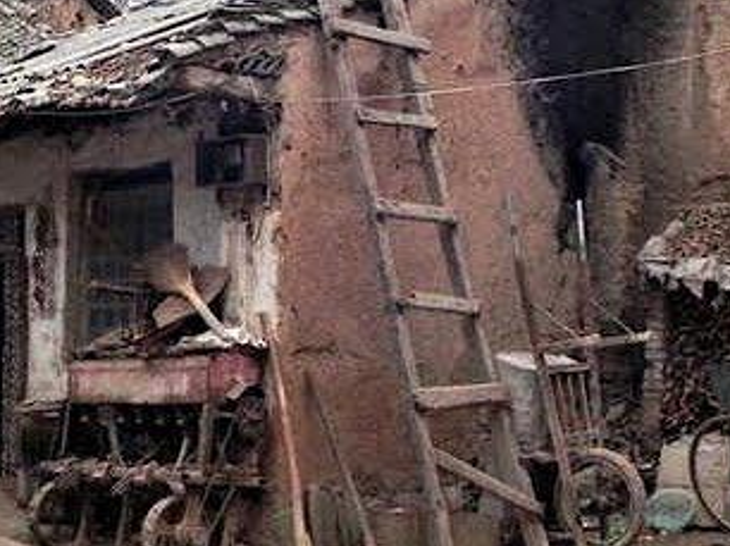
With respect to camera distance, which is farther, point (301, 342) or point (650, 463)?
point (650, 463)

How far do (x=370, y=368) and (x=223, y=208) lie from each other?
1472 mm

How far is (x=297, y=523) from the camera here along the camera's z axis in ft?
25.1

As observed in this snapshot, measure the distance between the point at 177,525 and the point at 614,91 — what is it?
18.7 ft

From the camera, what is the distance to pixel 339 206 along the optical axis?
8397 millimetres

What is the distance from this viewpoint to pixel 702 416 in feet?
31.8

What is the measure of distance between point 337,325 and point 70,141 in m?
2.82

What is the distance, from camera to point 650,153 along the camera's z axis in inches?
436

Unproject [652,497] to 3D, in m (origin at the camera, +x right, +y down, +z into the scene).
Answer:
(2.00, 1.56, 8.87)

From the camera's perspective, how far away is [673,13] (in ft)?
36.0

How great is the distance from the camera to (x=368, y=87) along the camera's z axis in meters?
8.76

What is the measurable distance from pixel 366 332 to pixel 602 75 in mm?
3890

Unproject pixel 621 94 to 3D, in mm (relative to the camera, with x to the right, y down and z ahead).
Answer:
(2311, -1611, 11126)

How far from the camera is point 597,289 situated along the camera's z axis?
35.2 ft

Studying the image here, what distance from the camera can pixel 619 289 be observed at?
1073 centimetres

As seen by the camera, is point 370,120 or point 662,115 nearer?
point 370,120

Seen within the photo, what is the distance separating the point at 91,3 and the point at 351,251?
12.1 meters

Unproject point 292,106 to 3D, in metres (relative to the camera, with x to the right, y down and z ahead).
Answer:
(-0.48, -1.10, 8.11)

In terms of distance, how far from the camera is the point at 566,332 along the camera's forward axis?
999cm

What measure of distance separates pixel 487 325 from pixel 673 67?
10.4 ft
